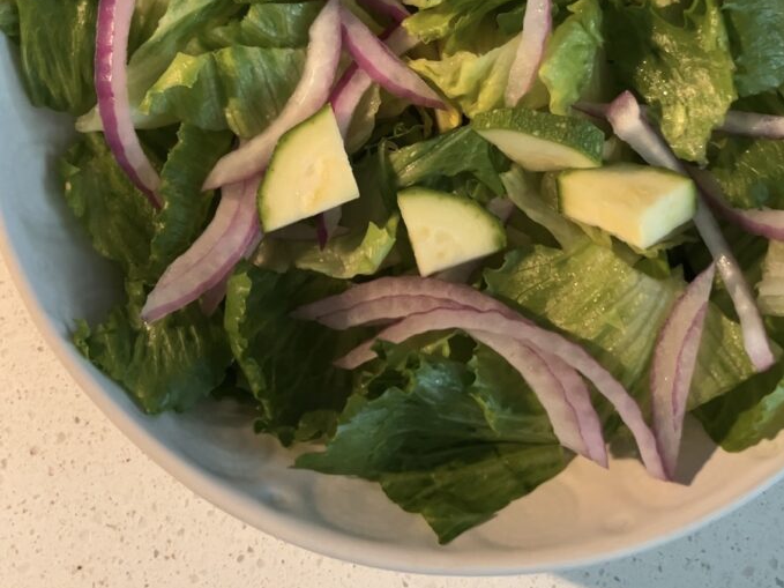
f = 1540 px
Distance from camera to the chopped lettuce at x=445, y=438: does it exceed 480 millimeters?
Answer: no
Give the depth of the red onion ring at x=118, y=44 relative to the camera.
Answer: roughly 359 millimeters
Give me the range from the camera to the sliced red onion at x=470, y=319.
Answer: roughly 350 millimeters
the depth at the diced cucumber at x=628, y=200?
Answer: roughly 347 millimeters
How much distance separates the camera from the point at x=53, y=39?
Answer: roughly 361 millimeters
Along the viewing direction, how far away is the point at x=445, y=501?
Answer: roughly 354 millimeters
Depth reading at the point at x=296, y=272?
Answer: roughly 365 millimeters
